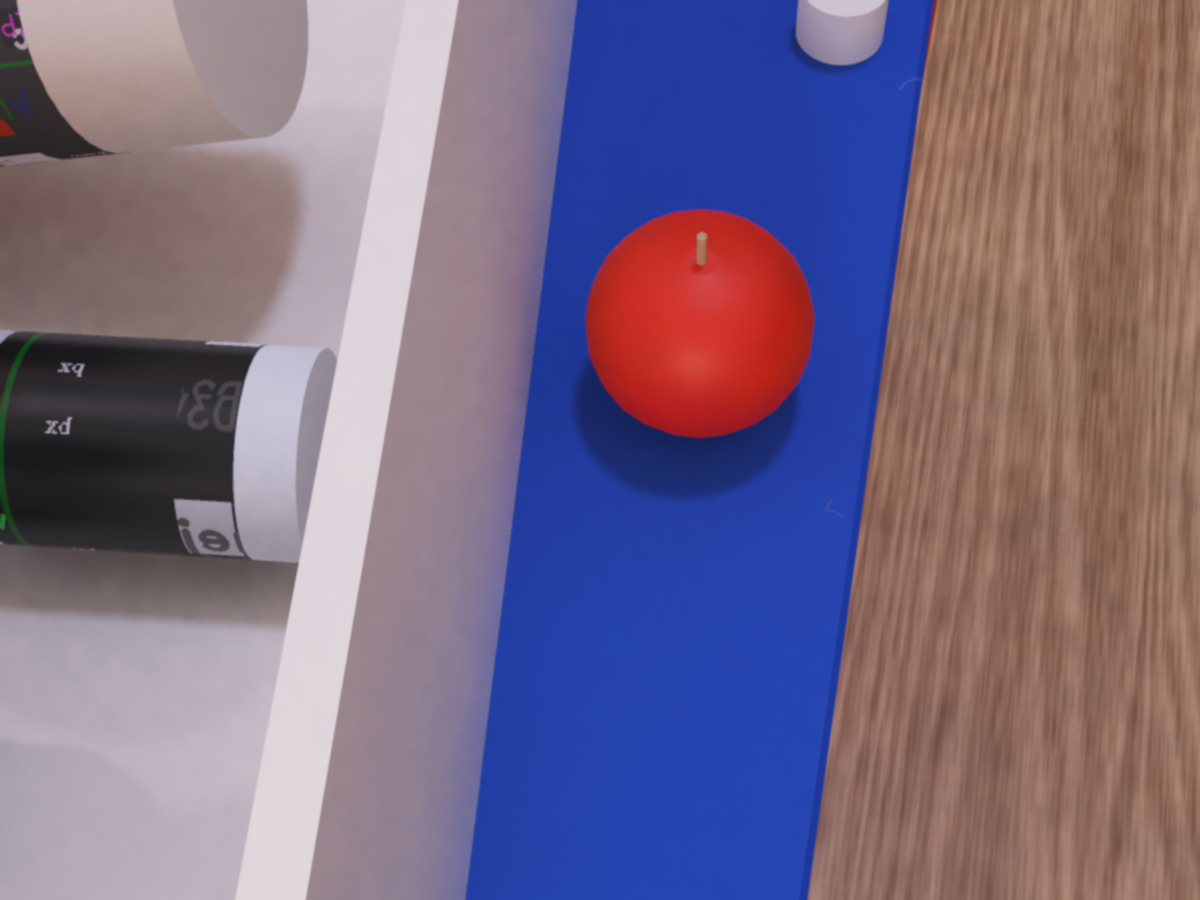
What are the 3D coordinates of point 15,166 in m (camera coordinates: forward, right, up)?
(0.539, -0.175, 0.085)

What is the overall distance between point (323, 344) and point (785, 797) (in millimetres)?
180

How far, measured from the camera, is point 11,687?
0.45 meters

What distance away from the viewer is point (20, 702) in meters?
0.45

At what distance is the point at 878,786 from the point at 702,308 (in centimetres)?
70.0

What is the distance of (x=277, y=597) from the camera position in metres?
0.46

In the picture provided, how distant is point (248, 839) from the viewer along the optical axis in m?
0.26

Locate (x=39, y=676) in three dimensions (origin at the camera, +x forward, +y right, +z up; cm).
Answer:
(45.4, -14.1, -5.7)

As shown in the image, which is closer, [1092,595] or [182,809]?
[182,809]

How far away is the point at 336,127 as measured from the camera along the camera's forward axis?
543mm

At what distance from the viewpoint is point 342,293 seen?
512mm

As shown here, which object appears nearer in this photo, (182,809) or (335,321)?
(182,809)

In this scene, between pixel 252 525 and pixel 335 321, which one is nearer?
pixel 252 525

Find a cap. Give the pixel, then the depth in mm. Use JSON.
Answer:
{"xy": [840, 29], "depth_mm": 540}

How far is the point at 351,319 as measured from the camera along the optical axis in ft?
1.00

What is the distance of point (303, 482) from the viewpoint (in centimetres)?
43.5

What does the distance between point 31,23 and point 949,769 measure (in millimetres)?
806

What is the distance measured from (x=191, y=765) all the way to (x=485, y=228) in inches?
6.05
